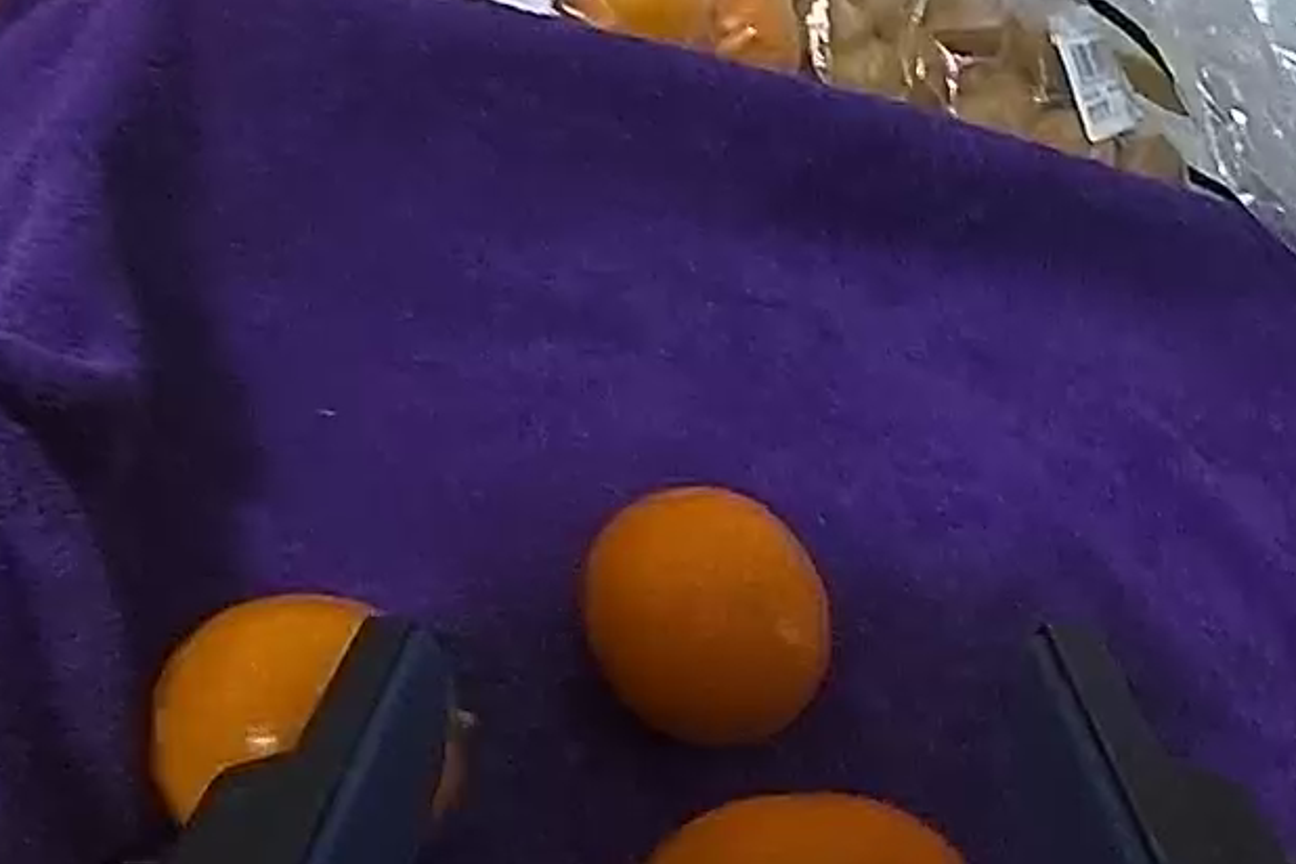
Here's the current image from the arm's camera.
[request] The orange-yellow fruit located at (707,609) stays where it is. Does the purple towel located at (357,288) need to be moved left or right to reach it?
[reply] right
[request] Can you confirm whether the orange-yellow fruit located at (707,609) is wider than 17 mm? Return a boolean.
[reply] true
[request] On the screen, which way vertically is the orange-yellow fruit located at (707,609) from the purple towel located at (357,288)? Up or down?
[reply] down
